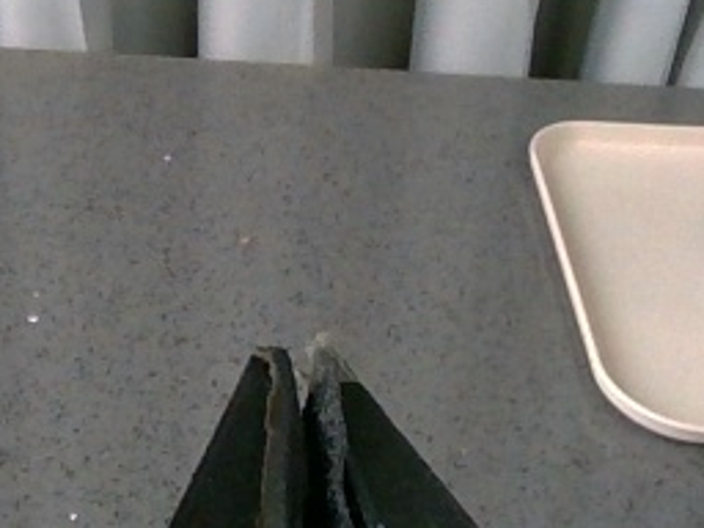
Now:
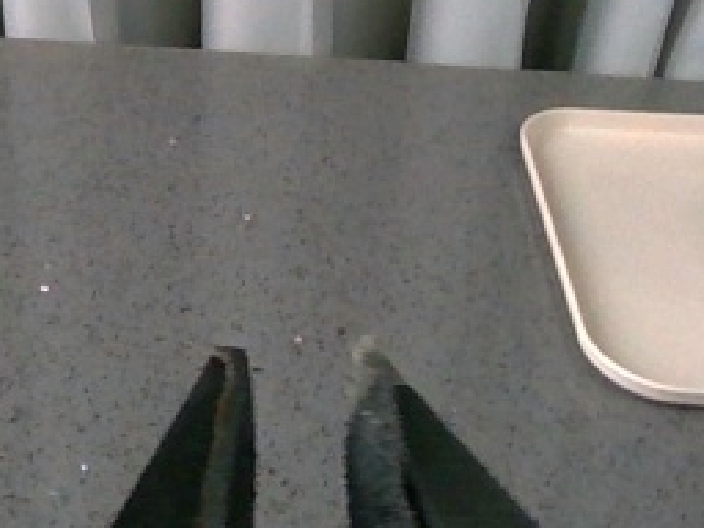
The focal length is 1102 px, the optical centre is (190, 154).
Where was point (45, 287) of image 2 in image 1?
[33, 316]
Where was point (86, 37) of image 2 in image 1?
[78, 46]
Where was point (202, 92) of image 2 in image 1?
[198, 104]
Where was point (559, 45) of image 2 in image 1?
[567, 55]
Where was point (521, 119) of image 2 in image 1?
[529, 132]
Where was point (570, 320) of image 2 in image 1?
[584, 350]
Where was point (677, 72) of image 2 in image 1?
[691, 80]
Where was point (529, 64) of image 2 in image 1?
[537, 73]
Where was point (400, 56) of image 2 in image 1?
[403, 65]
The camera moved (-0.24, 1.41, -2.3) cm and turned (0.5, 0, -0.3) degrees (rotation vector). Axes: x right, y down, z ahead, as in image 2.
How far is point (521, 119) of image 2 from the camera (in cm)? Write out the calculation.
In image 1: (529, 132)
Lens distortion: small
With the camera's turn undone = (529, 132) rotated by (-0.5, 0, 0.3) degrees = (529, 143)
Disparity in y = 143 − 119 = 24 px
Pixels from centre = 143 − 154 = -11 px
Depth = (focal length × move down − pixels from centre × move ahead) ÷ disparity = (1102 × 1.41 − (-11) × (-2.3)) ÷ 24 = (1553.82 − 25.3) ÷ 24 = 1528.52 ÷ 24 = 63.7 cm
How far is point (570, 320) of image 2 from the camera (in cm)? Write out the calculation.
In image 1: (584, 350)
Lens distortion: small
With the camera's turn undone = (584, 350) rotated by (-0.5, 0, 0.3) degrees = (584, 362)
Disparity in y = 362 − 320 = 42 px
Pixels from centre = 362 − 154 = 208 px
Depth = (focal length × move down − pixels from centre × move ahead) ÷ disparity = (1102 × 1.41 − 208 × (-2.3)) ÷ 42 = (1553.82 − (-478.4)) ÷ 42 = 2032.22 ÷ 42 = 48.4 cm
